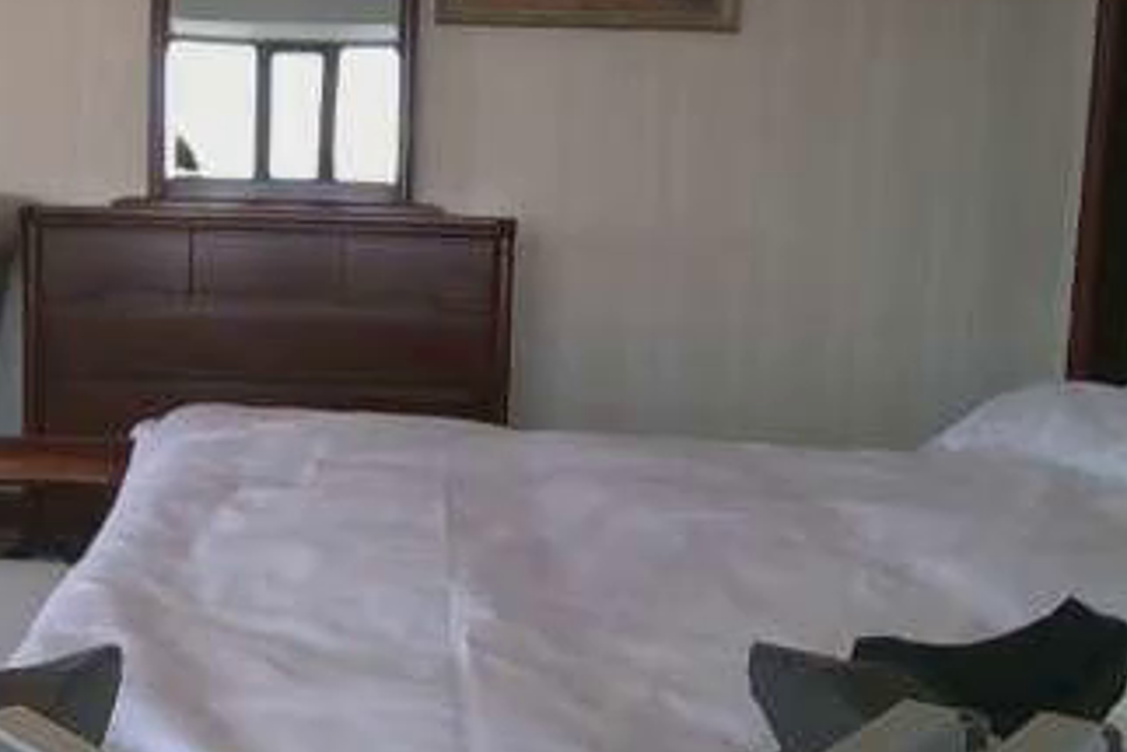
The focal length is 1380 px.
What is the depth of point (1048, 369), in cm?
369.9
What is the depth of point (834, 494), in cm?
139.5
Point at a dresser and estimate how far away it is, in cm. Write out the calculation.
Pixel: (159, 306)
Edge pixels: (26, 320), (509, 320)
Span in the image = 509 - 26 = 483 px
Real span ≈ 112.5 cm
Distance from the camera = focal length × real span / span in the image = 1380 × 112.5 / 483 = 321.4 cm
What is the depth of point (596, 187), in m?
3.663
